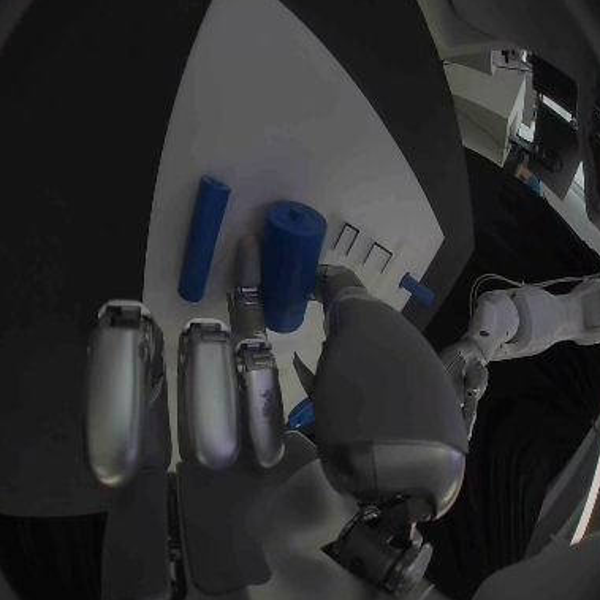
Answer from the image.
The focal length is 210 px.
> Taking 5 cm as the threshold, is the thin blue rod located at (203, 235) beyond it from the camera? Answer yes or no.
Yes.
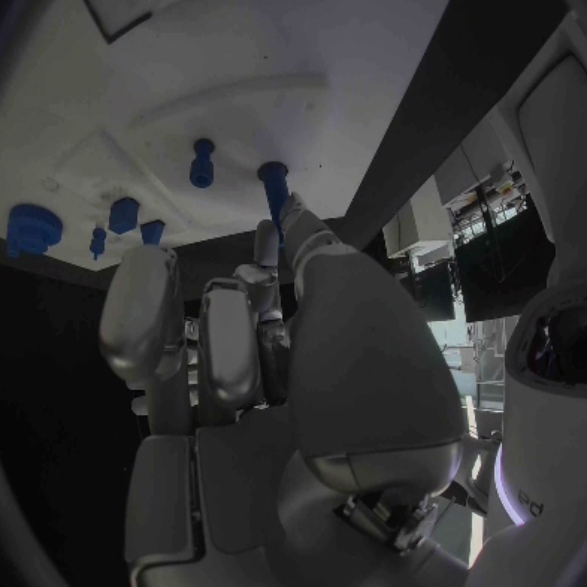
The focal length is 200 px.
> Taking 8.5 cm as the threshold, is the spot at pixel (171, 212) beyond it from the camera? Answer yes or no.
Yes.
